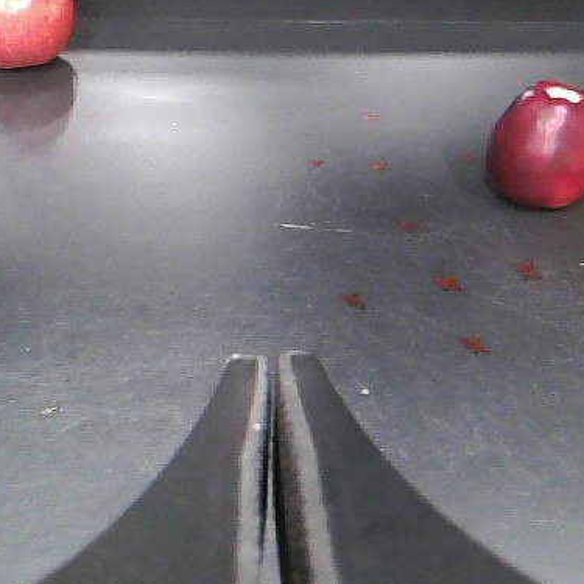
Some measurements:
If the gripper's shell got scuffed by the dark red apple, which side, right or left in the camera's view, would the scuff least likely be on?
left
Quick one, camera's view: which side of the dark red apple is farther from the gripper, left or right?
right
